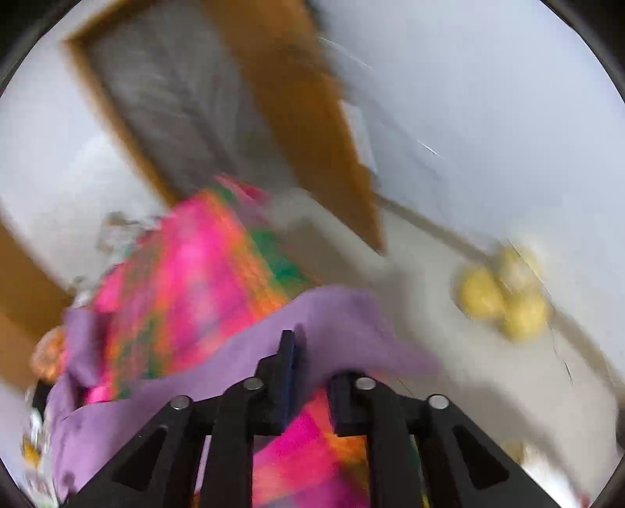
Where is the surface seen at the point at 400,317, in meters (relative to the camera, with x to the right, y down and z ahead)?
(0.354, 0.171, 0.883)

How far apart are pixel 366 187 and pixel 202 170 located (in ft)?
3.86

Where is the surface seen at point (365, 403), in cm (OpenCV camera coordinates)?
(1.8, 4.2, 6.8)

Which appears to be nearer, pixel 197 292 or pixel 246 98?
pixel 197 292

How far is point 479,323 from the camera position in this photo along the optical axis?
0.72 meters

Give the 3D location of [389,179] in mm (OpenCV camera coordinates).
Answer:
(388, -460, 1064)

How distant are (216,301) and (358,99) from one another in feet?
3.19

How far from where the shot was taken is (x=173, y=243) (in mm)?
433

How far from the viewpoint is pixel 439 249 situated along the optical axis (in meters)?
0.99

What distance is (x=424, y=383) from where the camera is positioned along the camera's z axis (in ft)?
2.27

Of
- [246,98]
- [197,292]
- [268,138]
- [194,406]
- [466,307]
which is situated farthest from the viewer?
[268,138]

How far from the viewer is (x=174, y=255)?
396 millimetres

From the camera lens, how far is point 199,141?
1298 mm

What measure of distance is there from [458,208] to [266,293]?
33.30 inches

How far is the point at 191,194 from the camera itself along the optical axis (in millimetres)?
1465

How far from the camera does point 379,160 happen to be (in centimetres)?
101.6

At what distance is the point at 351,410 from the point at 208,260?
0.32 meters

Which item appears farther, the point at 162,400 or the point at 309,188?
the point at 309,188

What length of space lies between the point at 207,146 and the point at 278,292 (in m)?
1.56

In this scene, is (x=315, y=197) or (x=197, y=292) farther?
(x=315, y=197)

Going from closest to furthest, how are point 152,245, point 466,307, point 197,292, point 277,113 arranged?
point 197,292 < point 152,245 < point 466,307 < point 277,113

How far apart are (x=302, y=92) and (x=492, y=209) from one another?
0.78 meters

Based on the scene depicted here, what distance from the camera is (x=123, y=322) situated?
0.34 metres
